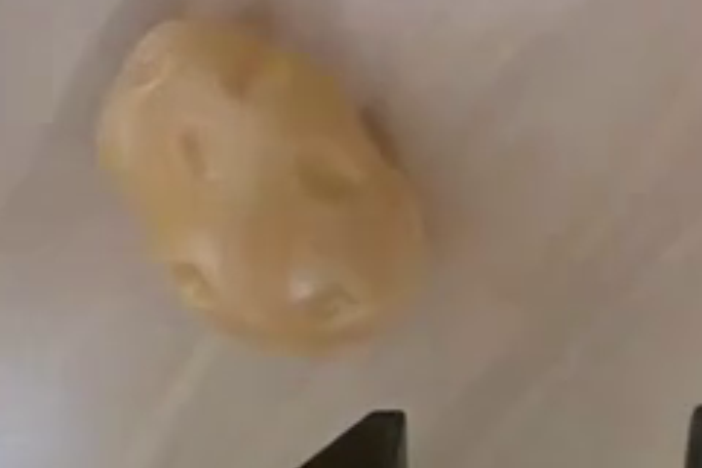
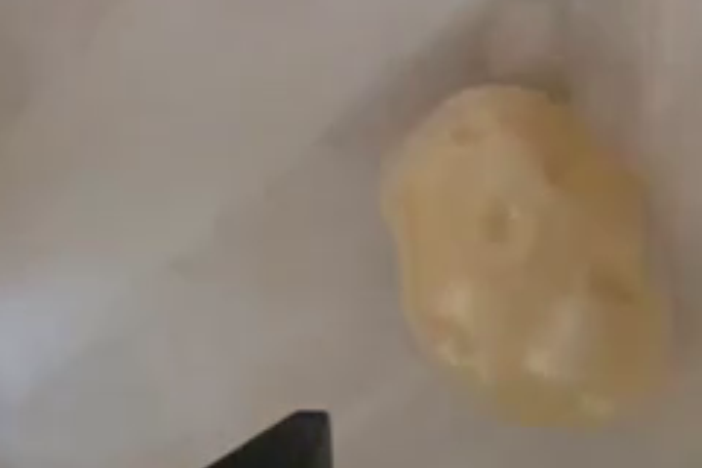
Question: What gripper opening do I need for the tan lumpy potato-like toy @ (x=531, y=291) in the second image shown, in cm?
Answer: 4.2 cm

